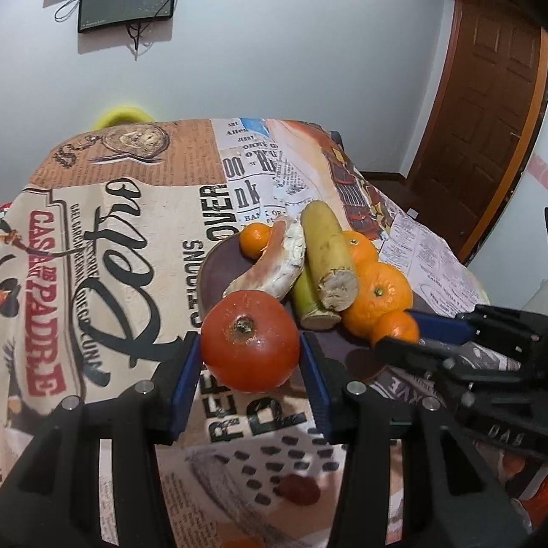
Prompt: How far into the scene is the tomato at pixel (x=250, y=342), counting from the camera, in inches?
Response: Roughly 4.1 inches

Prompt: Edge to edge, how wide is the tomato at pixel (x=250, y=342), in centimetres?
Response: Roughly 4.3 centimetres

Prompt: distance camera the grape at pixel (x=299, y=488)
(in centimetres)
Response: Roughly 11.6 centimetres

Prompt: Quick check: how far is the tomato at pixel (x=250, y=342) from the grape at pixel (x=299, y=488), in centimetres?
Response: Roughly 11.0 centimetres

